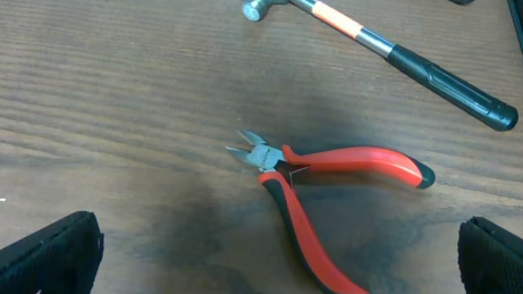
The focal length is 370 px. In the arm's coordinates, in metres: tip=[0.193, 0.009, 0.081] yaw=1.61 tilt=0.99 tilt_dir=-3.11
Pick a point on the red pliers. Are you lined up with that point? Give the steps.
Red pliers: at (353, 159)
Going straight down, the gripper lands at: (275, 275)
Gap right in the image ≈ 0.039 m
Gap up in the image ≈ 0.055 m
Image right, in the arm's axes = (cos(yaw), sin(yaw)) = (cos(1.61), sin(1.61)) = (-0.039, 0.999)
Image up, in the arm's axes = (-sin(yaw), cos(yaw)) = (-0.999, -0.039)
Move = gap right × image right + gap up × image up = 0.039 × (-0.039, 0.999) + 0.055 × (-0.999, -0.039) = (-0.056, 0.037) m
Goal = tip + move = (0.193, 0.009) + (-0.056, 0.037) = (0.137, 0.046) m
Distance to move = √((-0.056)² + 0.037²) = 0.067 m
Lined up (within 0.02 m)? 0.067 ≥ 0.02, so no
